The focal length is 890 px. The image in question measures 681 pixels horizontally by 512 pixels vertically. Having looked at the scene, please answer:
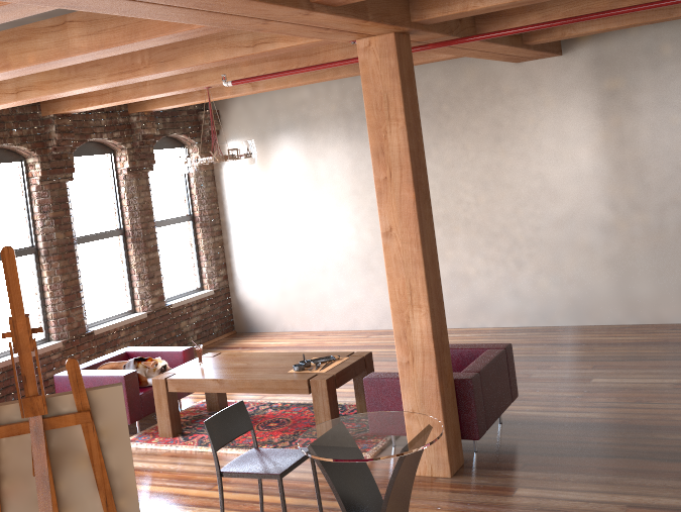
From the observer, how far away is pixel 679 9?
7.91m

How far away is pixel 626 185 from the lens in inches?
396

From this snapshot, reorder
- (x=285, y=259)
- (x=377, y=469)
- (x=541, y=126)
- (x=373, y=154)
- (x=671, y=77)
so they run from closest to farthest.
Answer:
(x=373, y=154) → (x=377, y=469) → (x=671, y=77) → (x=541, y=126) → (x=285, y=259)

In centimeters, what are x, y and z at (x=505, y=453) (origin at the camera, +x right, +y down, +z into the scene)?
(119, 142, 671)

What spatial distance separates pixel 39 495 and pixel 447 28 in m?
4.62

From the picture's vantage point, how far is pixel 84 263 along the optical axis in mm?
10228

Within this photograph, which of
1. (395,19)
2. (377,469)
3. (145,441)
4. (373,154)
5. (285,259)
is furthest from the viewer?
(285,259)

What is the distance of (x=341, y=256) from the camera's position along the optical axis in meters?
11.7

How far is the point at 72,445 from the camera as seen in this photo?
11.1 feet

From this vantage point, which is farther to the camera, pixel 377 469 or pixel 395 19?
pixel 377 469

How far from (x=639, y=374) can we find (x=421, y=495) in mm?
3117

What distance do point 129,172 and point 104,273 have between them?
1266mm

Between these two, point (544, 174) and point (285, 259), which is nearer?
point (544, 174)

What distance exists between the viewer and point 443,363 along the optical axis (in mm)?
6379

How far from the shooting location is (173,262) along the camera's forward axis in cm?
1173

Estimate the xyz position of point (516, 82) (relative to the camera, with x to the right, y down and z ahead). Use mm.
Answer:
(2039, -2018, 10377)

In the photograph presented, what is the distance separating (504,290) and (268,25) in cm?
655

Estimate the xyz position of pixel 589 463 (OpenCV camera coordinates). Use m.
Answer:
(1.69, 1.40, 6.36)

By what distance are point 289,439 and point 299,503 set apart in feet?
4.39

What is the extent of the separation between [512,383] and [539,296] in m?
3.46

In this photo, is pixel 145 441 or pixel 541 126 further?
pixel 541 126

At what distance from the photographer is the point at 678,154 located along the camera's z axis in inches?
384

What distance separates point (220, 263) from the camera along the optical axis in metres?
12.4
